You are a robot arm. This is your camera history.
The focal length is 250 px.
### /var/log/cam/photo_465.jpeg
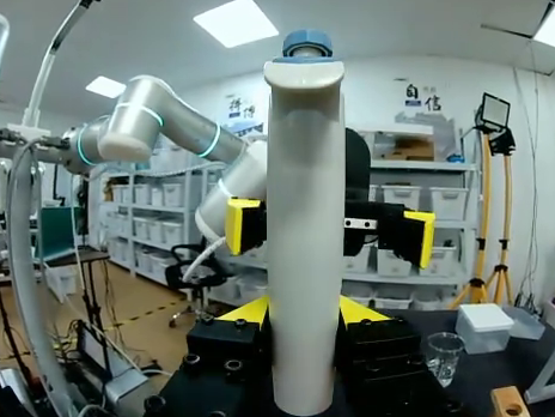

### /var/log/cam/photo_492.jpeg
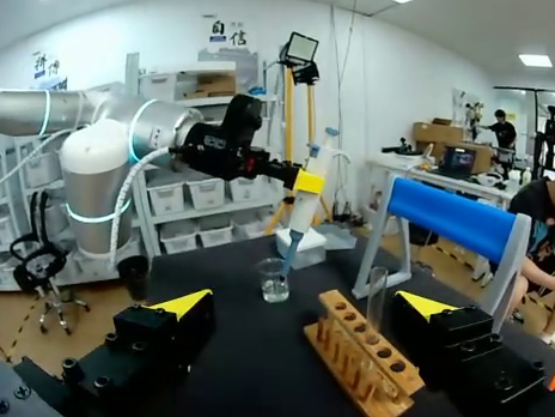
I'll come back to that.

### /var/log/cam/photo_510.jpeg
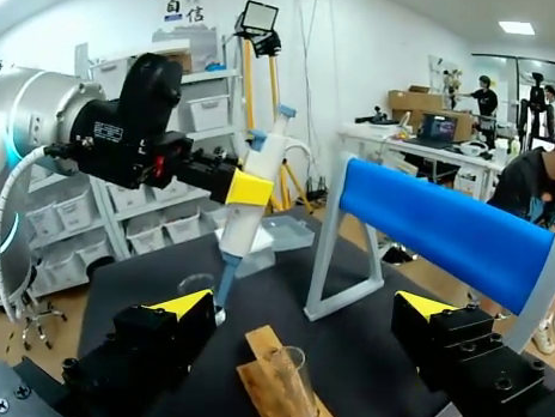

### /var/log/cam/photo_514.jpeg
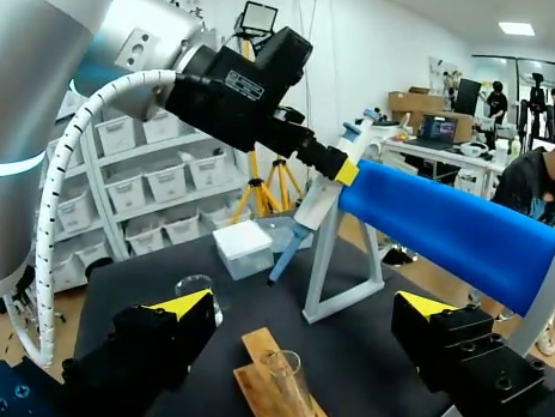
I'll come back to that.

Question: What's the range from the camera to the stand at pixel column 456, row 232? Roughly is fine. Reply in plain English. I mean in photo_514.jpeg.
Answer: 17 cm or so.

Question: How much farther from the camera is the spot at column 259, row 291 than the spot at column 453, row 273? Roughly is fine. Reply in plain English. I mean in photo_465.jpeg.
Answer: 52 cm.

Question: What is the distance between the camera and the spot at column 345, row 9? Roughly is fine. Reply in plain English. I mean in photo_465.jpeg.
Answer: The depth is 155 cm.

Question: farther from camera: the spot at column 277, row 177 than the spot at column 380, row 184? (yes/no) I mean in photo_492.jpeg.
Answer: No.

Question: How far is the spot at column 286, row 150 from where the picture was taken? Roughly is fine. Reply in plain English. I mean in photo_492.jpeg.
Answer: Looks like 192 cm.

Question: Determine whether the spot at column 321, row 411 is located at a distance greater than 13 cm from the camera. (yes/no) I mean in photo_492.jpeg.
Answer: Yes.

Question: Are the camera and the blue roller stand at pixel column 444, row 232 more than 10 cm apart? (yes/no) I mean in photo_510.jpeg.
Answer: Yes.

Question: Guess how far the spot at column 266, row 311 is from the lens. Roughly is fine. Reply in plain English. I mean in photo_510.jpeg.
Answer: 44 cm.

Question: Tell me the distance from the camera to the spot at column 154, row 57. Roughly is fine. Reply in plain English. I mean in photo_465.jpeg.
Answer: 236 cm, roughly.

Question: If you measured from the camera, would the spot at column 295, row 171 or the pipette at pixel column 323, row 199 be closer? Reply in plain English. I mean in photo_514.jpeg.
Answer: The pipette at pixel column 323, row 199, it seems.

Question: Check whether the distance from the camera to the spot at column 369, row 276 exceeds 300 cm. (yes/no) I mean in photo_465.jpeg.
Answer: No.

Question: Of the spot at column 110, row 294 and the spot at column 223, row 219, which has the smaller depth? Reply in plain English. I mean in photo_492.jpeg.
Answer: the spot at column 110, row 294

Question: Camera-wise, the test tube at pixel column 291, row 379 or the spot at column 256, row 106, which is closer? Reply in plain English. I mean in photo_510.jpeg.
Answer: That would be the test tube at pixel column 291, row 379.

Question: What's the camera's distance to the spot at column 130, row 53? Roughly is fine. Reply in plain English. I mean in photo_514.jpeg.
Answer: I'd estimate 12 cm.

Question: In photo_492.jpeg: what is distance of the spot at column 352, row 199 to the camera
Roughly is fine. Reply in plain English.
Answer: About 298 cm from the camera.

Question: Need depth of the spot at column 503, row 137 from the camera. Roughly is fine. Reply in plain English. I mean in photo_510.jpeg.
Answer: Maybe 250 cm.

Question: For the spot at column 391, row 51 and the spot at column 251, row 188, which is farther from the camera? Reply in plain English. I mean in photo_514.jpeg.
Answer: The spot at column 391, row 51, by depth.

